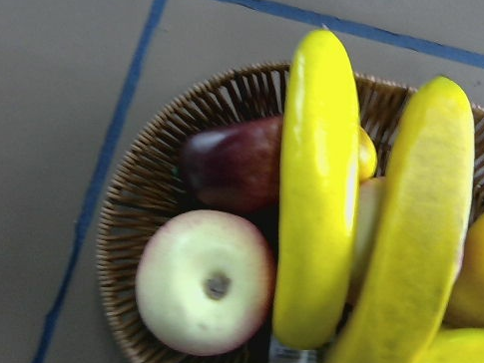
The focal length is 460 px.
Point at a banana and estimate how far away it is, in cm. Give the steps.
Pixel: (393, 322)
Edges: (377, 229), (460, 255)
Size in the image = √((460 − 377)² + (255 − 229)²) = 87 px
True size ≈ 3.9 cm
Distance from the camera = focal length × true size ÷ size in the image = 460 × 3.9 ÷ 87 = 20.6 cm
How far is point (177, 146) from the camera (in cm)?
30.4
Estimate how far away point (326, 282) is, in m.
0.223
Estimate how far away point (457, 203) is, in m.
0.221
